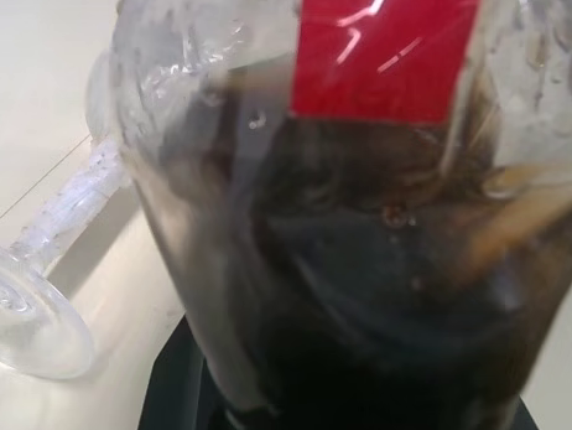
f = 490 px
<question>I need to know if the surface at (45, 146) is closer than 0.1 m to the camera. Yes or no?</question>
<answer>no</answer>
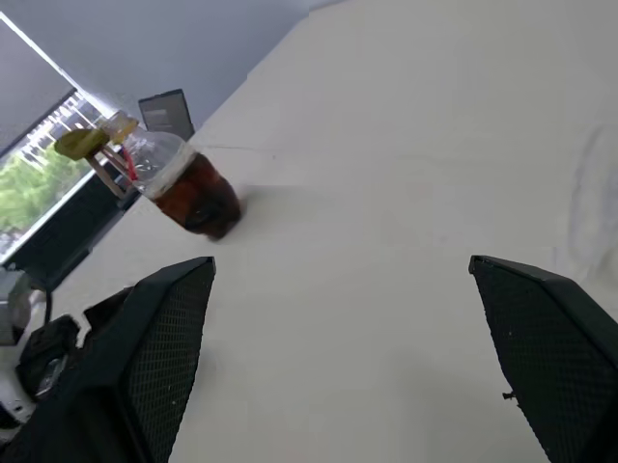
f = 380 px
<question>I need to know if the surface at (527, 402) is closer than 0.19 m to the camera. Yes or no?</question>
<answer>yes</answer>
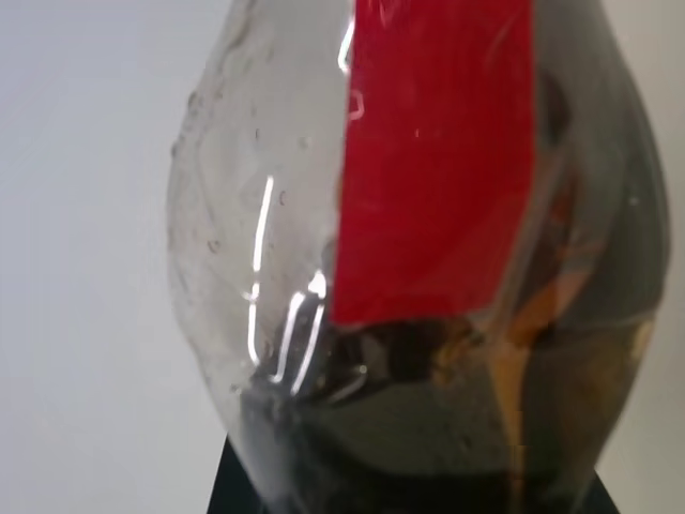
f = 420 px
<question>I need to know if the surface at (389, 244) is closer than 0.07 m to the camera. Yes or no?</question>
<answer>no</answer>
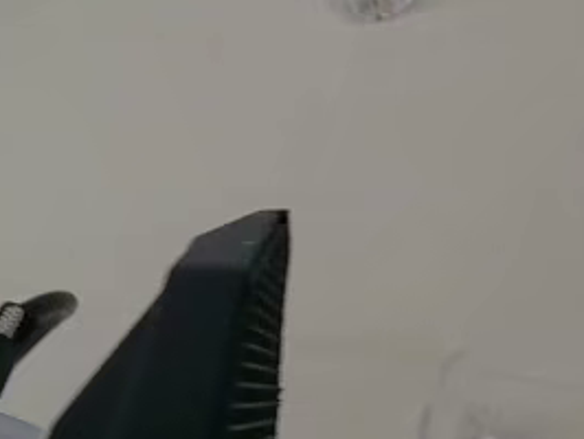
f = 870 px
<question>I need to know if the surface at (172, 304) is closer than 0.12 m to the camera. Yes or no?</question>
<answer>yes</answer>
